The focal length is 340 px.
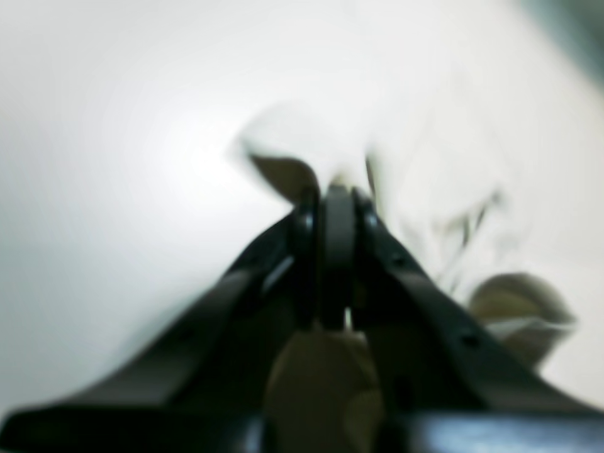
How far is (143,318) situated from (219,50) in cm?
18.2

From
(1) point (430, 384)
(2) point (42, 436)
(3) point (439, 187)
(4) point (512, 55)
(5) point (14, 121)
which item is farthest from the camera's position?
(4) point (512, 55)

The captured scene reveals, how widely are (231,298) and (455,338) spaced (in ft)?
0.148

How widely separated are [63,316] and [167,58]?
6.44 inches

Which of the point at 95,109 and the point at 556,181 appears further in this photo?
the point at 556,181

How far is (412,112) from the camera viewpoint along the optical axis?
30.8 centimetres

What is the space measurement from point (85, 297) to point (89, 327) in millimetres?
15

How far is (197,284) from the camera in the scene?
0.201 metres

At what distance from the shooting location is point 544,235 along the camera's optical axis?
0.341 m

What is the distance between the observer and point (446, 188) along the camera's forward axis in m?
0.289

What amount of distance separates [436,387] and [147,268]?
0.174m

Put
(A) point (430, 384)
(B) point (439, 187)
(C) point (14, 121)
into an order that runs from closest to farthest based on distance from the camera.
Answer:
1. (A) point (430, 384)
2. (C) point (14, 121)
3. (B) point (439, 187)

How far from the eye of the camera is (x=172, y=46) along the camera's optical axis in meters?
0.229

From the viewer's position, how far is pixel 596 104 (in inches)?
19.32

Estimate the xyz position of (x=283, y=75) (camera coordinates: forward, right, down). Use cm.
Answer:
(26.0, -1.3, -11.3)

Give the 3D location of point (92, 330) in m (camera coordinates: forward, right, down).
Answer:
(0.178, -0.104, 0.052)

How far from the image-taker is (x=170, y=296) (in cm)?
19.5

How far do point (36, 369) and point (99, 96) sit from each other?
147mm

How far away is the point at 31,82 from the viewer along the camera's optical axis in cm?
19.4

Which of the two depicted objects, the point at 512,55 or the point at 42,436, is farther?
the point at 512,55

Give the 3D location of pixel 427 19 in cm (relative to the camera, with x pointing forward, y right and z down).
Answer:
(35.1, 13.3, -21.7)

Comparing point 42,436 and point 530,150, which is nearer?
point 42,436

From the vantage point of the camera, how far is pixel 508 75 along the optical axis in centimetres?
39.6
